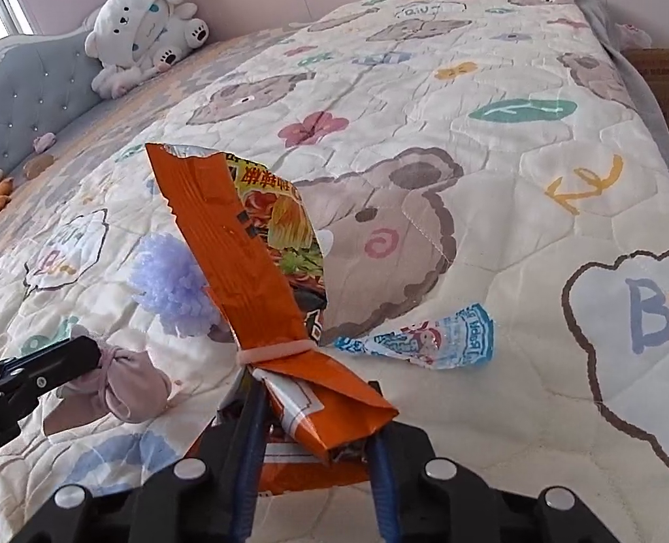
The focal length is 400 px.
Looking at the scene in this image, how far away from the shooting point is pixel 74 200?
0.566m

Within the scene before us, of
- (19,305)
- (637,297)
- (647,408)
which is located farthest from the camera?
(19,305)

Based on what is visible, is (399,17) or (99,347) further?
(399,17)

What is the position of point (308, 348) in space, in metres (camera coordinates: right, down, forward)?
(-0.009, 0.025, 0.130)

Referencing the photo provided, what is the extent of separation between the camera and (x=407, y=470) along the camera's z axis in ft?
0.263

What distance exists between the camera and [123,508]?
65mm

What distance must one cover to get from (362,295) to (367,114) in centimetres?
28.2

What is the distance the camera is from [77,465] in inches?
7.20

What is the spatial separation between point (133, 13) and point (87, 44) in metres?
0.289

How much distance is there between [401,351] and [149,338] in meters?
0.174

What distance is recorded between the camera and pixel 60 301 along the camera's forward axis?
336 millimetres

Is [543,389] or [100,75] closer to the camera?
[543,389]

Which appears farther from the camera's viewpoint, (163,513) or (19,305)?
(19,305)

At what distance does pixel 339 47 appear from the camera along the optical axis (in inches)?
30.74

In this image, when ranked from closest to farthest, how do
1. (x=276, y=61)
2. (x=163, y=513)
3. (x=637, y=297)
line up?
(x=163, y=513), (x=637, y=297), (x=276, y=61)

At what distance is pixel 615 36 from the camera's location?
0.668 meters

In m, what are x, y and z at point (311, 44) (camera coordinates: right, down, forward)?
(-0.050, -0.571, 0.893)

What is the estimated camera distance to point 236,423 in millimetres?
96

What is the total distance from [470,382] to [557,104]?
1.032 ft

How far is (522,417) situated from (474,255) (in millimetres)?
101

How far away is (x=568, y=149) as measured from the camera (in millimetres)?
273

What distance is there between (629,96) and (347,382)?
47.5 centimetres

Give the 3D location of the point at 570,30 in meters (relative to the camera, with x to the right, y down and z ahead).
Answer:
(0.428, -0.438, 0.532)
